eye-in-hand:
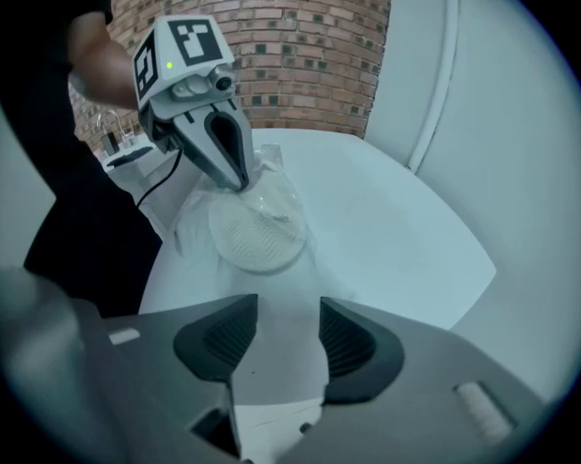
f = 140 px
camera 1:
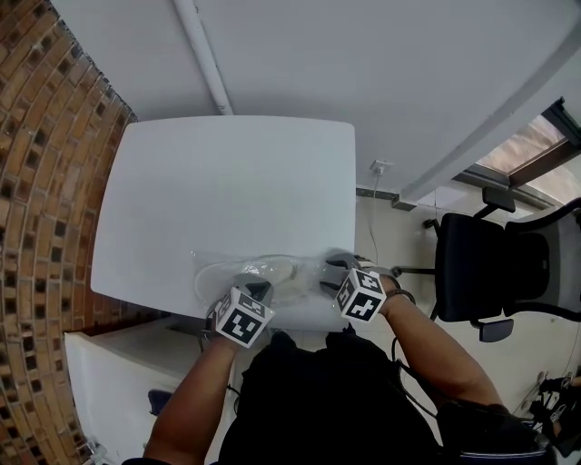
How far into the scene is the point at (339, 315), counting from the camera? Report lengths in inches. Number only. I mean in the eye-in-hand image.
2.8
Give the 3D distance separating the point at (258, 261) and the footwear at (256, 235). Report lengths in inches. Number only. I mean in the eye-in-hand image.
1.1
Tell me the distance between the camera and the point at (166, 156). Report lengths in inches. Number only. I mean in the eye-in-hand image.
12.8
